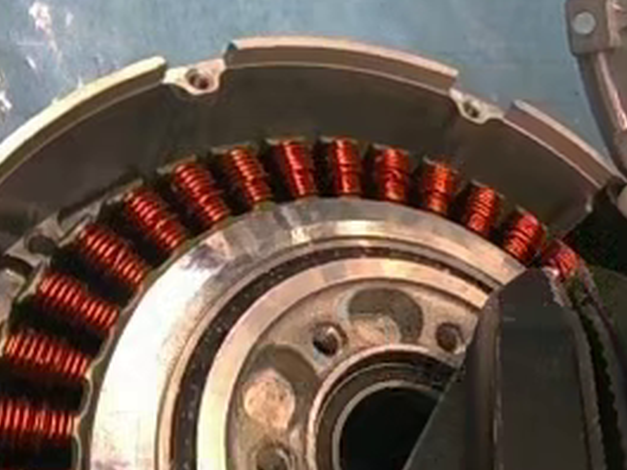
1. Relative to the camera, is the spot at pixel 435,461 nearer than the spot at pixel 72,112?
Yes.
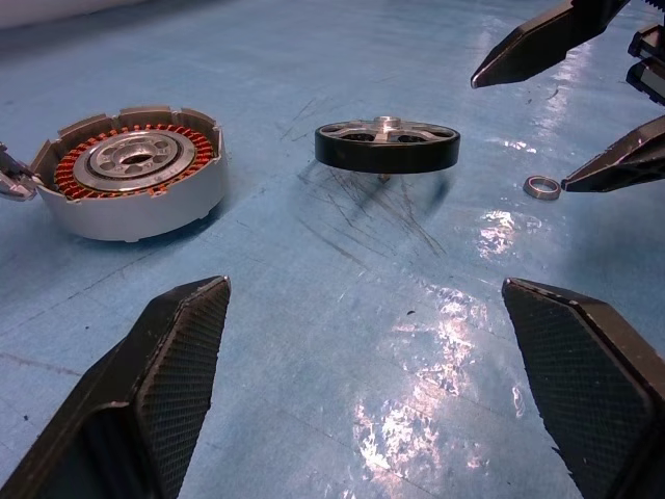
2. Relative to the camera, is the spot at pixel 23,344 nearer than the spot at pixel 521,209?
Yes.
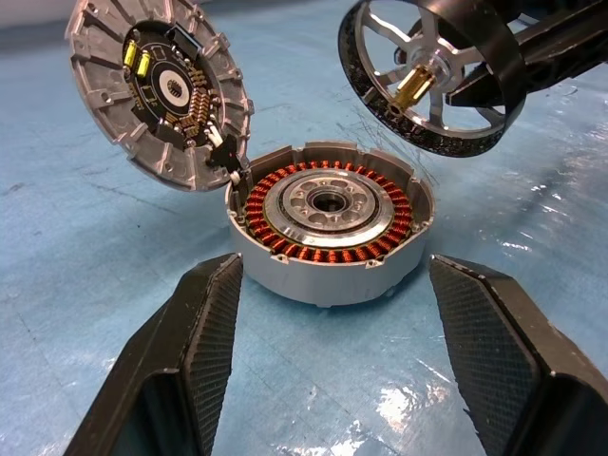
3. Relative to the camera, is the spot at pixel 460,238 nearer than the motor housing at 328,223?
No.
